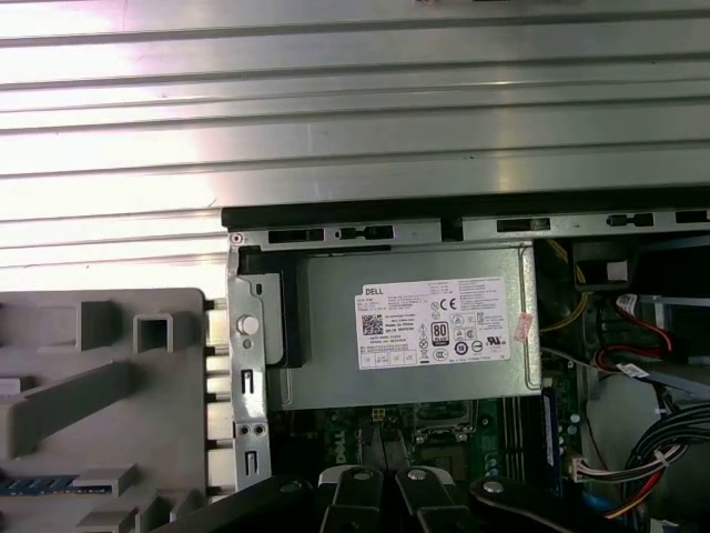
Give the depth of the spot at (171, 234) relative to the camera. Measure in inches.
Approximately 15.0 inches.
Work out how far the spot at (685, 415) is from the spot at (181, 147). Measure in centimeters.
They're about 44.9 centimeters apart.
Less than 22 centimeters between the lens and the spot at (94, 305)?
No.
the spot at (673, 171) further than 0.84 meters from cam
No.
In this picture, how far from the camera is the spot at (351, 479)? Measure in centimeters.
Its depth is about 10.7 centimeters.
